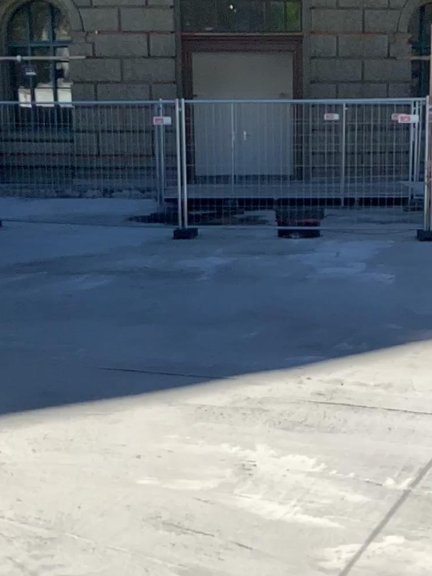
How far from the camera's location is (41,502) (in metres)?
3.66

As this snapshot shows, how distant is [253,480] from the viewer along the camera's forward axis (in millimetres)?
3855

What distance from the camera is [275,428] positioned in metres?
4.48

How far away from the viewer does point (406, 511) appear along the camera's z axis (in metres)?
3.50

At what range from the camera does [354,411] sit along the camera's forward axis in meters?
4.71

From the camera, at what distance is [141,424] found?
456 cm
